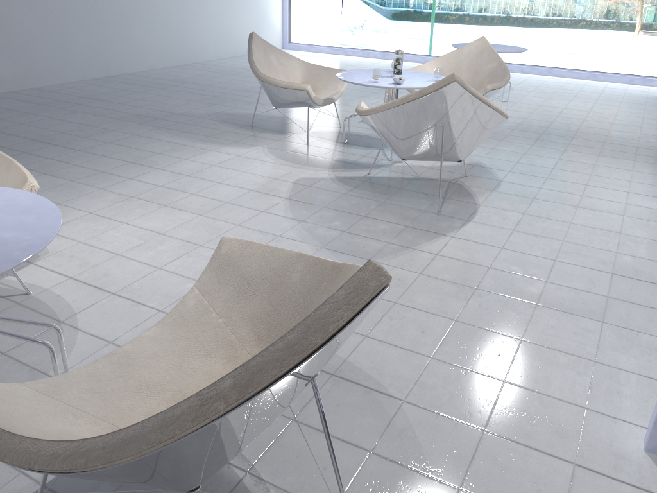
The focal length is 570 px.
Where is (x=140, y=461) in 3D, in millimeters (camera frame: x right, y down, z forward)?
(-293, 335, 885)

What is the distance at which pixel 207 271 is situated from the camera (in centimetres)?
166

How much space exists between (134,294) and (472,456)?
4.70 ft

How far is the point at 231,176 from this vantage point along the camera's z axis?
144 inches

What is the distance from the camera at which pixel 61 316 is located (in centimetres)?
213

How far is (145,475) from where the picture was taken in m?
0.97

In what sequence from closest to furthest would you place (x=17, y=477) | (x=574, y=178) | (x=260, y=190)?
(x=17, y=477) → (x=260, y=190) → (x=574, y=178)

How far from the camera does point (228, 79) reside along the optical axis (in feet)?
22.8

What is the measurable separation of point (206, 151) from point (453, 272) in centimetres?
231

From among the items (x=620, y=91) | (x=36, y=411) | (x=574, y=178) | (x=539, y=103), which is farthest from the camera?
(x=620, y=91)

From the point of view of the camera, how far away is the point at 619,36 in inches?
353

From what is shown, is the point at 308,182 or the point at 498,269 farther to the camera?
the point at 308,182

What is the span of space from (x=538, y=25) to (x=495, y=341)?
8.88m

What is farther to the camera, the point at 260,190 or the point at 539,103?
the point at 539,103

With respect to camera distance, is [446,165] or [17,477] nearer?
[17,477]

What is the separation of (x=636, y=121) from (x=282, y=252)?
206 inches

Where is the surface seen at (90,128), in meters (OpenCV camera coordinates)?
(-1.94, -0.96, 4.63)

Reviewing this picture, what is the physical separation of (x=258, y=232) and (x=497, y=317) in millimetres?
1260

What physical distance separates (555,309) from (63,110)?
467cm

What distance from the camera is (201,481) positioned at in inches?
45.3

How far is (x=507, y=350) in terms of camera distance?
2.02 m

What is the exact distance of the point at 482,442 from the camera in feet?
5.29

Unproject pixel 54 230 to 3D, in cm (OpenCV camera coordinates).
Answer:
(-74, -4, 154)
